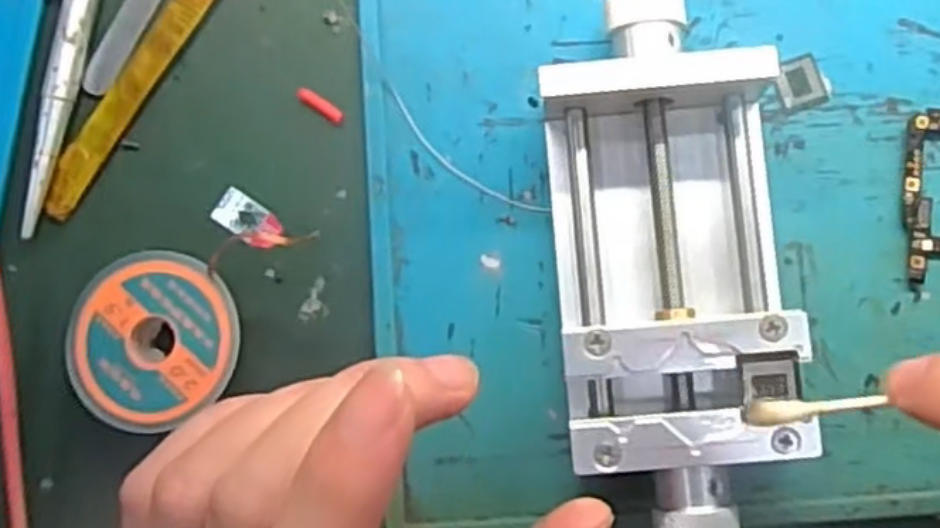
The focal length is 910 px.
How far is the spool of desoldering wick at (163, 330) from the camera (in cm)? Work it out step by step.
Endpoints: (152, 250), (152, 434)
Actual span ≈ 4.9 cm
Span in pixels = 434 − 250 = 184 px
Distance = focal length × actual span ÷ span in pixels = 910 × 4.9 ÷ 184 = 24.2 cm
